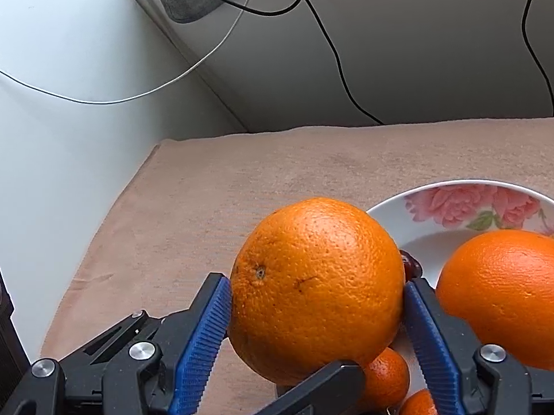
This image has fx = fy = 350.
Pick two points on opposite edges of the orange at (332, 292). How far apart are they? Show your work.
Real span ≈ 5.6 cm
Edges: (231, 287), (401, 296)
Apparent span = √((401 − 231)² + (296 − 287)²) = 170 px
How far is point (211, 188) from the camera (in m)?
0.36
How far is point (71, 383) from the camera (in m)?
0.06
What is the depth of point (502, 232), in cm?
13.1
